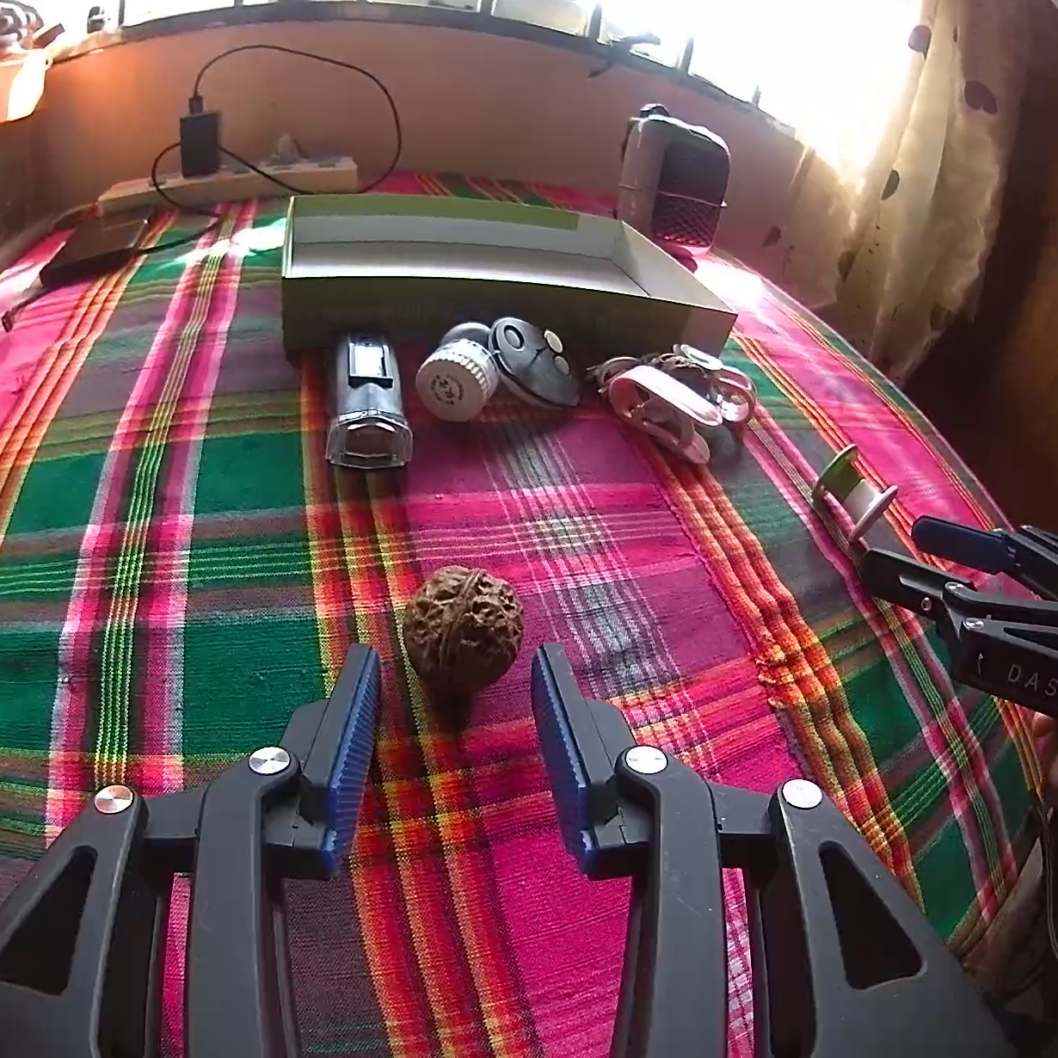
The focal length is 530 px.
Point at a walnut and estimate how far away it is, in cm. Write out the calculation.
Location: (461, 624)
Endpoints: (432, 575), (493, 681)
Size in the image = sqrt((493 - 432)^2 + (681 - 575)^2) = 122 px
Actual size ≈ 2.9 cm
Distance from the camera = focal length * actual size / size in the image = 530 * 2.9 / 122 = 12.6 cm
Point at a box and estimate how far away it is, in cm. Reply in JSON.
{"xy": [542, 267], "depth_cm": 32.3}
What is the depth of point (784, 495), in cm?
20.3
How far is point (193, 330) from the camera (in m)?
0.23
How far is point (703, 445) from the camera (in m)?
0.21
